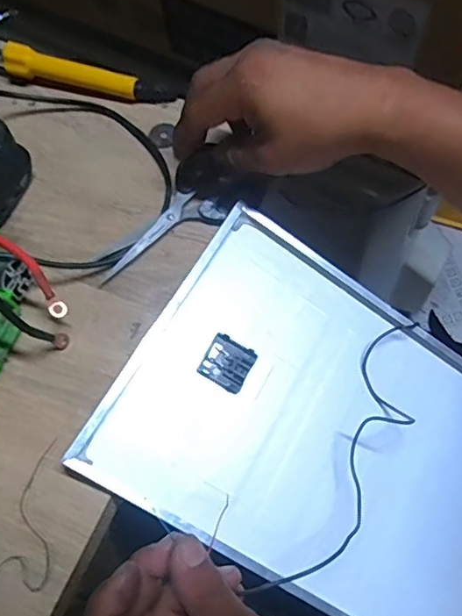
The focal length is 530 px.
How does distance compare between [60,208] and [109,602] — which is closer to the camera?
[109,602]

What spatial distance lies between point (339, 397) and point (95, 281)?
0.21 meters

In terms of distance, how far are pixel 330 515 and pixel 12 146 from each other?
1.240 feet

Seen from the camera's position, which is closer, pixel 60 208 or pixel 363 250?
pixel 60 208

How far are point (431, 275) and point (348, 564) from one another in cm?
73.2

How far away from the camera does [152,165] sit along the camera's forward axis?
476mm

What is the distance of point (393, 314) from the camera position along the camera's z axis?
0.43 metres

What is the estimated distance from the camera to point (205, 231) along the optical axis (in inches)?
17.34

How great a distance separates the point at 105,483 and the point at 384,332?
24.6 centimetres

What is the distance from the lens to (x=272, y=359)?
400 mm

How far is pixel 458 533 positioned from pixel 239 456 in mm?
195

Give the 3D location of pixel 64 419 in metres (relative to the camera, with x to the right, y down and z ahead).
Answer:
(-0.117, 0.081, 0.385)

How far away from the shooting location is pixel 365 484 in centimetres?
40.1

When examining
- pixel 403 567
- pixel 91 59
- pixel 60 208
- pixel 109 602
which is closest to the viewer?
pixel 109 602

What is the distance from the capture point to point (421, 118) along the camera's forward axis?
13.32 inches

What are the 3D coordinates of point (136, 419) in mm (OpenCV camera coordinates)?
(-65, 80, 373)

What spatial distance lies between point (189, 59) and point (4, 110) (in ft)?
0.95

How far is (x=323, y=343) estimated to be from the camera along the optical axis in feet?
1.37

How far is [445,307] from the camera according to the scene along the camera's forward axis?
3.908 ft

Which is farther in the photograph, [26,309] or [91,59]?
[91,59]

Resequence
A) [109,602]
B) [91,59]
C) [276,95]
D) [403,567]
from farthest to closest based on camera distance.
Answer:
[91,59]
[403,567]
[276,95]
[109,602]

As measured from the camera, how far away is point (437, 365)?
44.1 centimetres

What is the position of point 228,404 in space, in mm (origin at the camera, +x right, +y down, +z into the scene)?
(-1, 73, 391)
